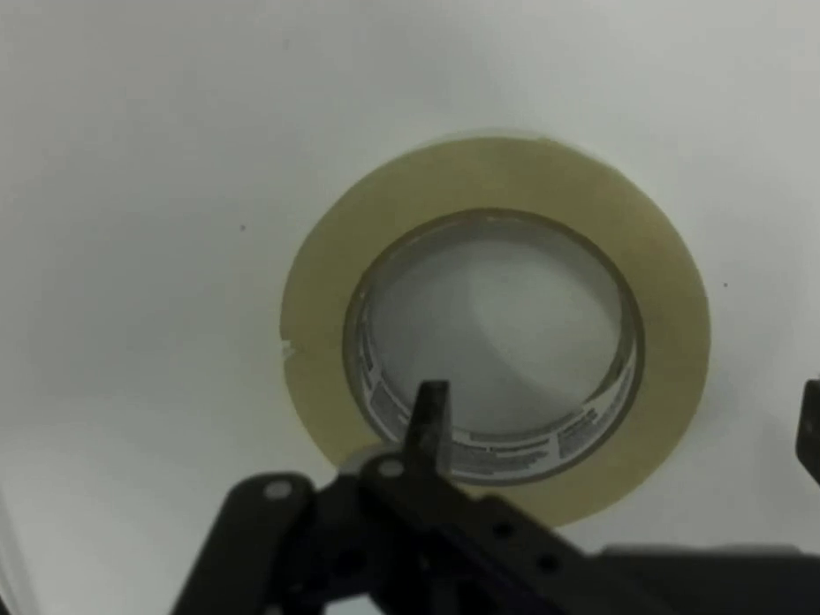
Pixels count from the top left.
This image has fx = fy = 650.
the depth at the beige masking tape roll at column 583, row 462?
190 millimetres.
